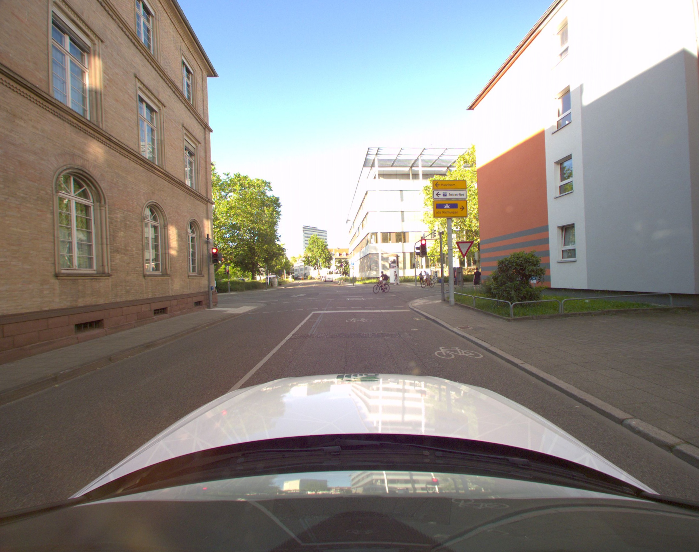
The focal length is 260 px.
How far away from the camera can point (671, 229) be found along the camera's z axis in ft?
24.9

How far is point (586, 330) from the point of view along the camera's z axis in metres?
5.92

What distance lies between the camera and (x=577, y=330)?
6.00 meters

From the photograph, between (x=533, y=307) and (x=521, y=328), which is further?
(x=533, y=307)

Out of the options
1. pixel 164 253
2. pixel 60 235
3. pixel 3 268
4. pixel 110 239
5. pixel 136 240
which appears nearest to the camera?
pixel 3 268

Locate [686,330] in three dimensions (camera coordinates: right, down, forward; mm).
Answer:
(6753, 1130, 5322)

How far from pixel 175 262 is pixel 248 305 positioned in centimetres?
552

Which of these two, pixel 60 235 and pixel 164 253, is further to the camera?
pixel 164 253

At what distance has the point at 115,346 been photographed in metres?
6.43

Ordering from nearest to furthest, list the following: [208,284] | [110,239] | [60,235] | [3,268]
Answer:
[3,268]
[60,235]
[110,239]
[208,284]

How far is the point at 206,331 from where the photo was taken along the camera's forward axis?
332 inches

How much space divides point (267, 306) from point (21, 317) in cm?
968

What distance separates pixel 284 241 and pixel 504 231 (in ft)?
185

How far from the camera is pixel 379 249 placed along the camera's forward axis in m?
43.3

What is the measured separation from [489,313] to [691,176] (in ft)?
21.0

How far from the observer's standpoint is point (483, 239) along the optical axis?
16.7 meters

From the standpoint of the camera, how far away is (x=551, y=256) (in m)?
11.8

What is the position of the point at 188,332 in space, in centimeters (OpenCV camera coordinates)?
(-523, 181, 824)

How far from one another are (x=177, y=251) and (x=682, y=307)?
1775 centimetres

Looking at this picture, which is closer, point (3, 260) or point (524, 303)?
point (3, 260)

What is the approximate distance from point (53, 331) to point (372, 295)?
1538cm

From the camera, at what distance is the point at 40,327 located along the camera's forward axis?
5869 millimetres

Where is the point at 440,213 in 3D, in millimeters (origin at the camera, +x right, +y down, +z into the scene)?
(3660, -2540, 11121)
